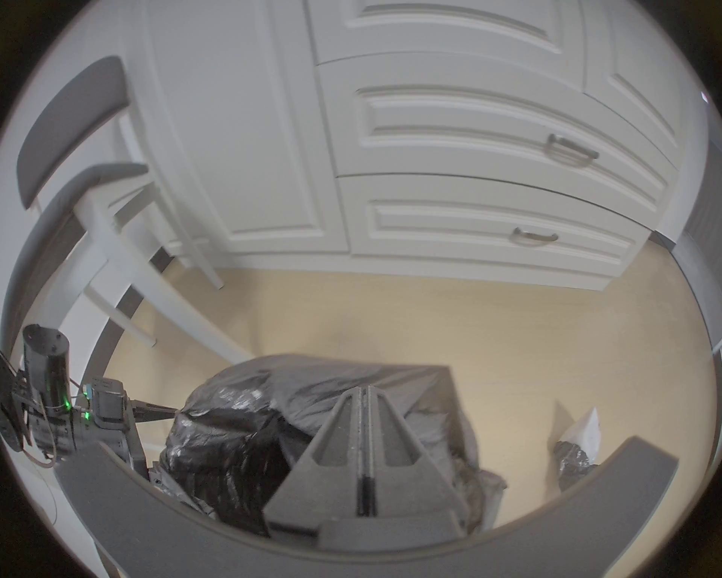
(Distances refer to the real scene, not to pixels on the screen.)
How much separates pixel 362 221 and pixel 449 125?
0.759ft

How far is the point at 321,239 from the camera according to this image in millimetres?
440

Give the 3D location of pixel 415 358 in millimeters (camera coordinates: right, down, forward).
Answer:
(107, 136, 365)

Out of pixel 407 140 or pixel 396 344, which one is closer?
pixel 407 140

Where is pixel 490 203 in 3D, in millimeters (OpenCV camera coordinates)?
(231, -154, 293)

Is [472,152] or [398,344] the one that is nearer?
[472,152]

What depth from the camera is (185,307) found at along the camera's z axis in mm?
201

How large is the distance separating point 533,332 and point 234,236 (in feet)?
2.617

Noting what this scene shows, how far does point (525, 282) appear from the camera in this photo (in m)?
0.424

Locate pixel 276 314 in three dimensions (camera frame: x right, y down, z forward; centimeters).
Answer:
(-21.7, 6.4, 47.4)

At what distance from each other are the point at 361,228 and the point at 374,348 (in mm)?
249

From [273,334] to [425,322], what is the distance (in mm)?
353

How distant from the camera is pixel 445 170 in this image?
0.270 metres

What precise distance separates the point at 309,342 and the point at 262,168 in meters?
0.373

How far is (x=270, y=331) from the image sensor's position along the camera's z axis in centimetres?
44.3

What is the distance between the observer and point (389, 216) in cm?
36.2

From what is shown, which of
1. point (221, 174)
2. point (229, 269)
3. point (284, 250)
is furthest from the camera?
point (229, 269)

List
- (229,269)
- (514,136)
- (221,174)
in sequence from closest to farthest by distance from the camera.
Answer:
(514,136)
(221,174)
(229,269)

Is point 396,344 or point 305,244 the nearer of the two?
point 396,344

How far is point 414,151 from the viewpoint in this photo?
0.258m

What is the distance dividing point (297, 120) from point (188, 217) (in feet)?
1.494

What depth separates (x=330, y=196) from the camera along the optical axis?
348 mm

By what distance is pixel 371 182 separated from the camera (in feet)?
1.028
